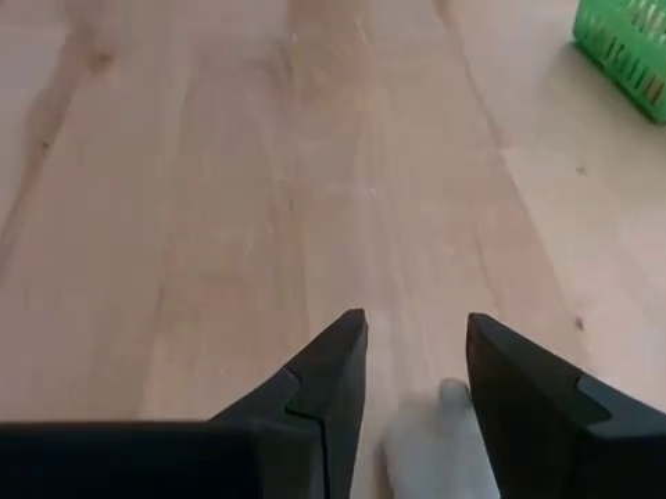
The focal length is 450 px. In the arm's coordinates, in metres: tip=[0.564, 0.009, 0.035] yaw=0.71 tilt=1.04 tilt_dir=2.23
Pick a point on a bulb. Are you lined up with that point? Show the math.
Bulb: pixel (439, 442)
Spot straight below the gripper: (401, 387)
Offset right in the image ~ 0.010 m
Offset up in the image ~ -0.016 m
Image right, in the arm's axes = (cos(yaw), sin(yaw)) = (cos(0.71), sin(0.71)) = (0.758, 0.652)
Image up, in the arm's axes = (-sin(yaw), cos(yaw)) = (-0.652, 0.758)
Move = offset right * image right + offset up * image up = 0.010 * (0.758, 0.652) + (-0.016) * (-0.652, 0.758) = (0.018, -0.006) m
Target = tip + move = (0.564, 0.009) + (0.018, -0.006) = (0.582, 0.003) m
Distance to move = sqrt(0.018**2 + (-0.006)**2) = 0.019 m
Lined up (within 0.02 m)? 0.019 < 0.02, so yes
